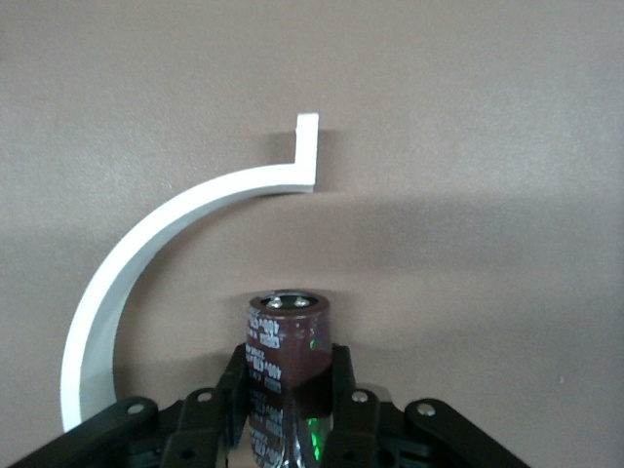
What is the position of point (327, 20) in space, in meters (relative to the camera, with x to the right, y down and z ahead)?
(0.005, -0.087, 0.150)

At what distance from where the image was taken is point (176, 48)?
14.7cm

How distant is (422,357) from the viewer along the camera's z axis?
0.163 metres

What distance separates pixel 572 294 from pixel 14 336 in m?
0.236

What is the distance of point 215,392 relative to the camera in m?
0.120

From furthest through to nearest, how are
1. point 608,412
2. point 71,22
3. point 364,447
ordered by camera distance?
point 608,412
point 71,22
point 364,447

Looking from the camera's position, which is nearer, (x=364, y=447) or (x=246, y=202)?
(x=364, y=447)

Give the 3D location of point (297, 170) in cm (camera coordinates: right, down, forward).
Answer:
(-0.6, -2.3, 12.8)

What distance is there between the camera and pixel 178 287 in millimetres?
154

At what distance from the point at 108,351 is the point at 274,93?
0.398 feet

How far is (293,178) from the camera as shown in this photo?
128mm

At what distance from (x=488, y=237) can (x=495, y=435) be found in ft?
0.293

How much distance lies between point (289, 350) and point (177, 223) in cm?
5.9

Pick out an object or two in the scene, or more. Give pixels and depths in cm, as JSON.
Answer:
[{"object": "capacitor", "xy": [286, 341], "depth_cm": 12.8}]

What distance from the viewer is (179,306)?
0.155m

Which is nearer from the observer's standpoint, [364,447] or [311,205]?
[364,447]

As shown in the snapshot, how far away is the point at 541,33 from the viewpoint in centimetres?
15.5

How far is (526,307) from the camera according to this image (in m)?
0.164
